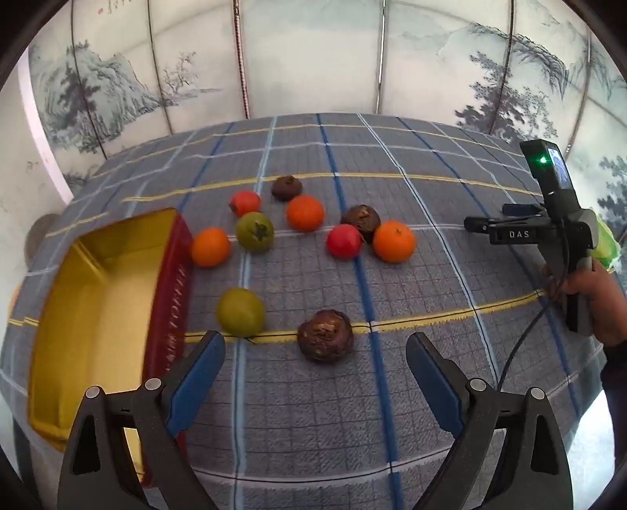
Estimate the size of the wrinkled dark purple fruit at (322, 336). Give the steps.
Real size ≈ 4.3 cm
Opposite edges: (297, 336), (353, 336)
Apparent size = 353 - 297 = 56 px
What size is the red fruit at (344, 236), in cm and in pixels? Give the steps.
Real size ≈ 3.6 cm
Opposite edges: (339, 258), (348, 224)
Apparent size = √((348 - 339)² + (258 - 224)²) = 35 px
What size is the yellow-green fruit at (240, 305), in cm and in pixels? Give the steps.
Real size ≈ 4.3 cm
Opposite edges: (240, 287), (240, 337)
Apparent size = 337 - 287 = 50 px
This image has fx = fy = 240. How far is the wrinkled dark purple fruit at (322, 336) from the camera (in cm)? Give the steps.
Distance from the camera = focal length × real size / apparent size = 240 × 4.3 / 56 = 18.4 cm
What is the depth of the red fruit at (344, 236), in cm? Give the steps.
Distance from the camera = focal length × real size / apparent size = 240 × 3.6 / 35 = 24.7 cm
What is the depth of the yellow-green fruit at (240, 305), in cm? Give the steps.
Distance from the camera = focal length × real size / apparent size = 240 × 4.3 / 50 = 20.6 cm
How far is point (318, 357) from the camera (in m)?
0.175
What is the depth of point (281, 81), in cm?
66.7
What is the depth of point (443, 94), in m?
0.641
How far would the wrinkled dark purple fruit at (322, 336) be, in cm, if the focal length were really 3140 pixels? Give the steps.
Distance from the camera = focal length × real size / apparent size = 3140 × 4.3 / 56 = 241.1 cm
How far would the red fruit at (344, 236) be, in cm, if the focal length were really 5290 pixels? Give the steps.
Distance from the camera = focal length × real size / apparent size = 5290 × 3.6 / 35 = 544.1 cm
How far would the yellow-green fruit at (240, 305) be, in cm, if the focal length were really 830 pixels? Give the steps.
Distance from the camera = focal length × real size / apparent size = 830 × 4.3 / 50 = 71.4 cm
